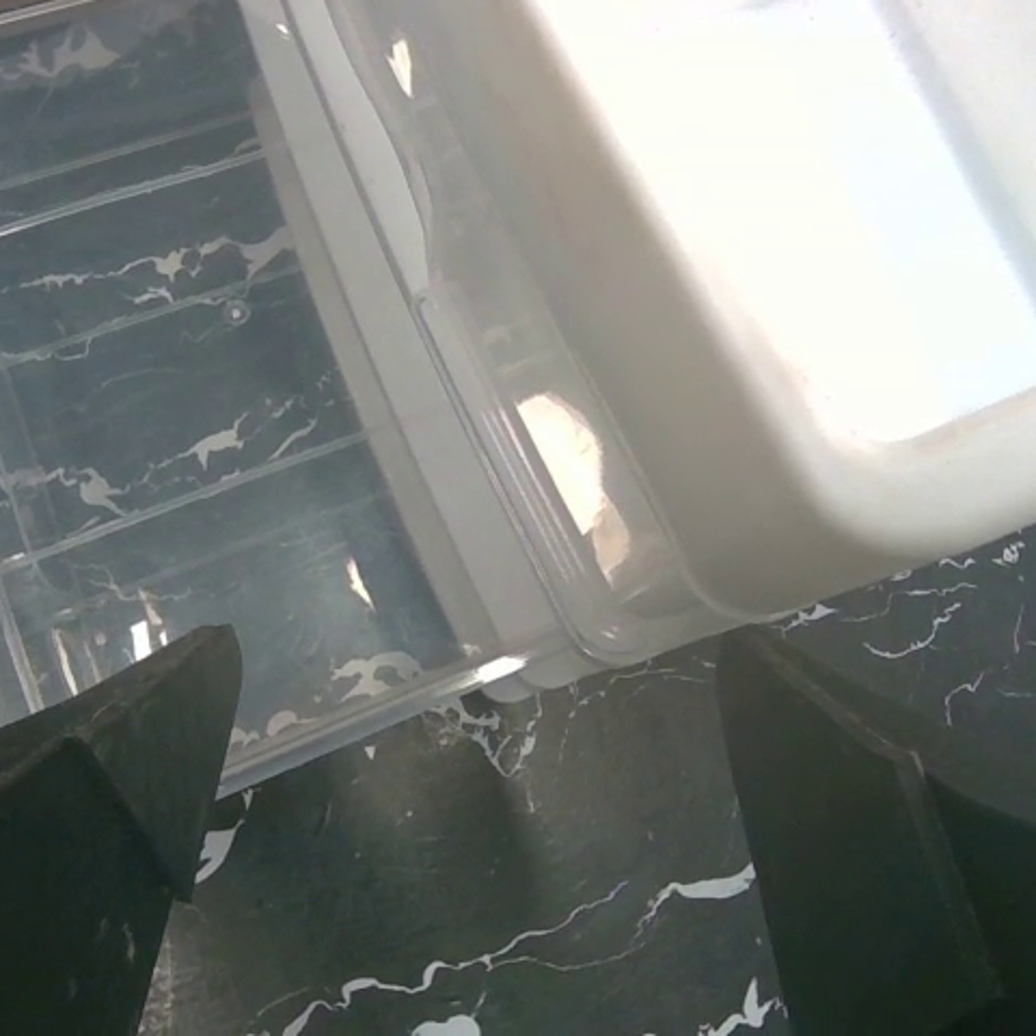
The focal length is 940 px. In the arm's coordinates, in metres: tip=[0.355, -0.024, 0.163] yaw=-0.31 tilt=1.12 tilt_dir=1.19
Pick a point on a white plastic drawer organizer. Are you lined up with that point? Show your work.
White plastic drawer organizer: pixel (329, 361)
Spot straight below the gripper: (405, 702)
Error right in the image ≈ -0.027 m
Error up in the image ≈ 0.112 m
Image right, in the arm's axes = (cos(yaw), sin(yaw)) = (cos(-0.31), sin(-0.31)) = (0.952, -0.305)
Image up, in the arm's axes = (-sin(yaw), cos(yaw)) = (0.305, 0.952)
Move = error right × image right + error up × image up = -0.027 × (0.952, -0.305) + 0.112 × (0.305, 0.952) = (0.008, 0.115) m
Goal = tip + move = (0.355, -0.024) + (0.008, 0.115) = (0.363, 0.091) m
Distance to move = √(0.008² + 0.115²) = 0.115 m
Lined up (within 0.02 m)? 0.115 ≥ 0.02, so no
